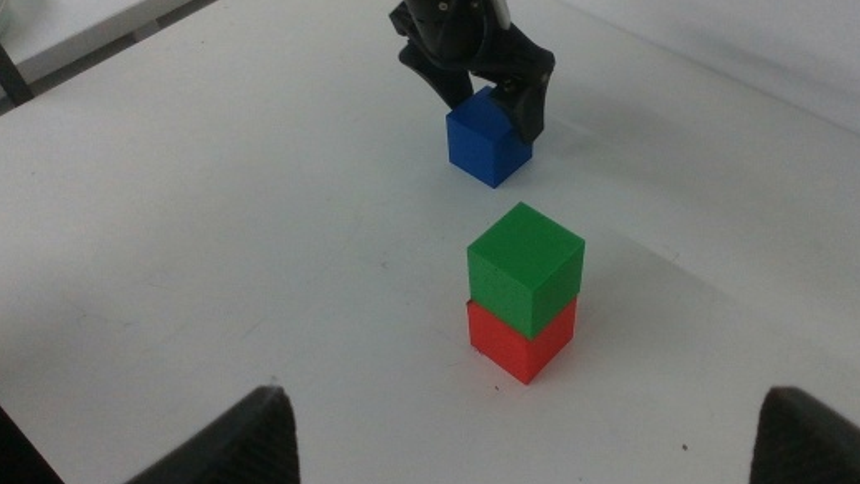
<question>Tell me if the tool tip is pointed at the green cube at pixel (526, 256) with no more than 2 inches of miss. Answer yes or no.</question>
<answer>no</answer>
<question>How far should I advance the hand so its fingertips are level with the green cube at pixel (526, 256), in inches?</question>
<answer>around 11.7 inches</answer>
